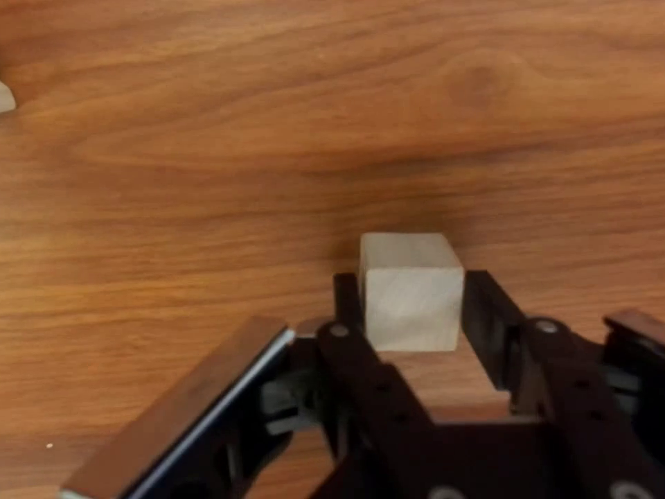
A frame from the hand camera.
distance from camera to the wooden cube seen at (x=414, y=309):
5.8 inches
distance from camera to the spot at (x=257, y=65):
6.1 inches
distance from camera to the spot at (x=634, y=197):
6.6 inches
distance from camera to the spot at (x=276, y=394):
4.5 inches
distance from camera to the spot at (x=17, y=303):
7.3 inches
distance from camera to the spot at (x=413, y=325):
5.9 inches
